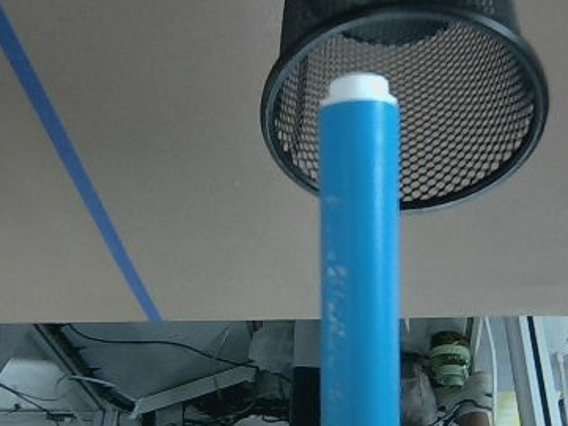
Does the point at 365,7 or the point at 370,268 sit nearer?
the point at 370,268

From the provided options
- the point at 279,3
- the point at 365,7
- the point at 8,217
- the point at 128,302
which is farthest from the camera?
the point at 128,302

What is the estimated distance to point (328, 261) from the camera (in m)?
0.122

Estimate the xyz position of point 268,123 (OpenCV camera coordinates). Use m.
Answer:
(-0.005, -0.029, 0.235)

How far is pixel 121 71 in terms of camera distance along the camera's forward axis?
34.9 centimetres

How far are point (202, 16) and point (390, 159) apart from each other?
0.727 ft

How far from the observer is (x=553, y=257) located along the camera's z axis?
43.6 centimetres

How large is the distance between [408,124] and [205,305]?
10.30 inches

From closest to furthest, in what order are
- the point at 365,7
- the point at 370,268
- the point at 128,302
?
1. the point at 370,268
2. the point at 365,7
3. the point at 128,302

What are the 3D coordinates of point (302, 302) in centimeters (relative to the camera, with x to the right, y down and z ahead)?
(1.3, 6.2, 49.7)

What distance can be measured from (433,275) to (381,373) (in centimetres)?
34.8

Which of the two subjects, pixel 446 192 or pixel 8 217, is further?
pixel 8 217

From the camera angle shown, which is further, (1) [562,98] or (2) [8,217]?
(2) [8,217]

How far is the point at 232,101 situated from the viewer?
1.173 feet

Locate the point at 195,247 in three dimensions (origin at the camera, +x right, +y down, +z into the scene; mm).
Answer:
(-55, 22, 454)

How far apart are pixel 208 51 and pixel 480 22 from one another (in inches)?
6.31

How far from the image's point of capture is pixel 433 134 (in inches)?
11.14

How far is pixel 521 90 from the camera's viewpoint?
23.7 centimetres

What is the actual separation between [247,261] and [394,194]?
34.6cm

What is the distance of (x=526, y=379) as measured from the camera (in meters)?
1.093

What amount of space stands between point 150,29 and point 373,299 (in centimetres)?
24.1

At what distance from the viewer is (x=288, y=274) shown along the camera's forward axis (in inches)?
18.52

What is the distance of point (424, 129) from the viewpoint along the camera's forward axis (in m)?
0.287
